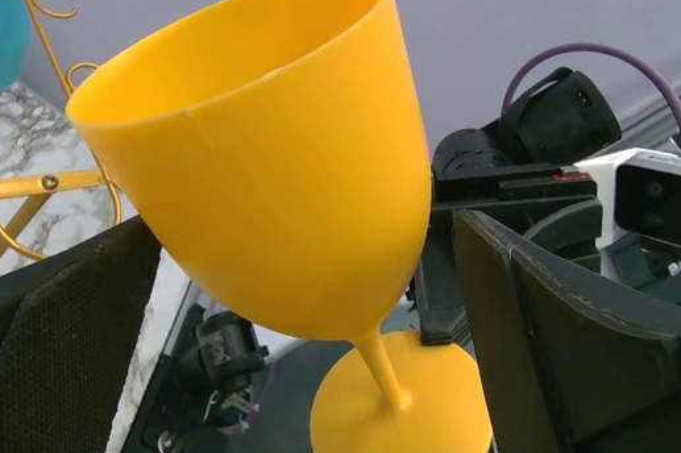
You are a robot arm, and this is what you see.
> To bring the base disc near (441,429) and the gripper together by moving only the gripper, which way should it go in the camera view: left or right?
Right
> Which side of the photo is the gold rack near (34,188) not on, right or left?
Right
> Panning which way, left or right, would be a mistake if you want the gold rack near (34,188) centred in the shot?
Right
